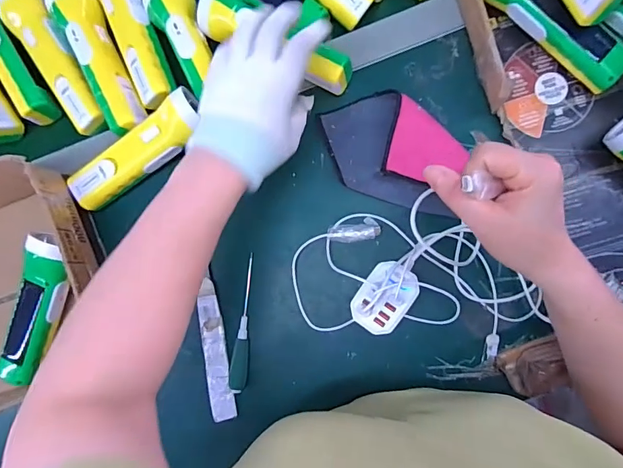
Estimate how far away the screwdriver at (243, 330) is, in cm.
45.8
